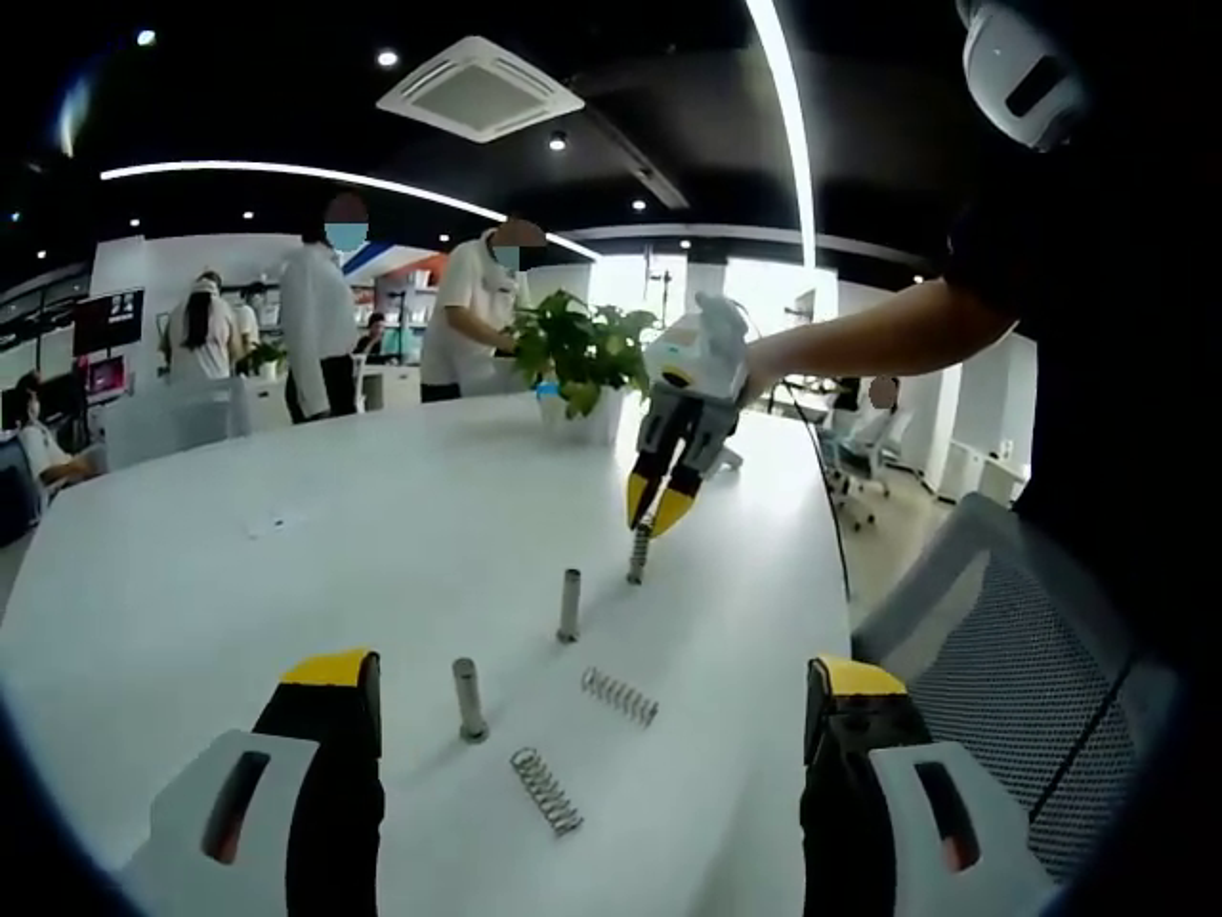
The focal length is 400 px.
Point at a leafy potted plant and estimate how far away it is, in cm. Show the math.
Position in the image: (579, 352)
Edge pixels: (560, 435), (591, 310)
Apparent size = √((591 - 560)² + (435 - 310)²) = 129 px
Real size ≈ 27.6 cm
Distance = focal length · real size / apparent size = 400 · 27.6 / 129 = 85.6 cm
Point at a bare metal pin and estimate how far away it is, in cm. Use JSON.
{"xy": [472, 730], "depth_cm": 18.3}
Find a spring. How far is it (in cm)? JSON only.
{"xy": [613, 692], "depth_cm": 23.3}
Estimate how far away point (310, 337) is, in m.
1.018
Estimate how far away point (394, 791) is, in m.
0.137
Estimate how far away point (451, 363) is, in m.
1.383
